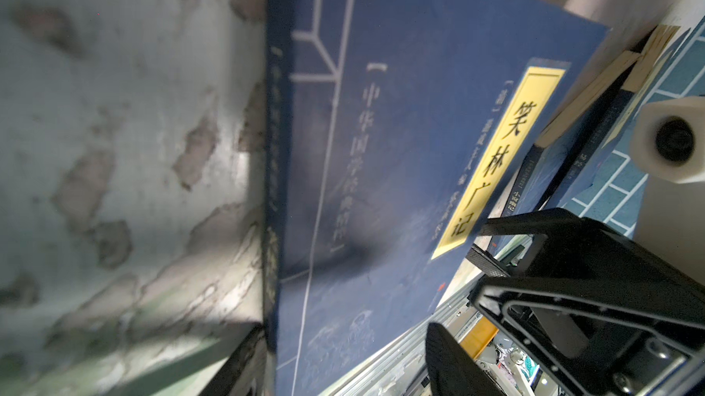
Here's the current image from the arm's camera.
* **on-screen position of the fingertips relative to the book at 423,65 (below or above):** below
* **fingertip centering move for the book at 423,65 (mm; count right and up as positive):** [+18, +84]
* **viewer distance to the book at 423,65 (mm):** 58
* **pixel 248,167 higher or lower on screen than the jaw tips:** higher
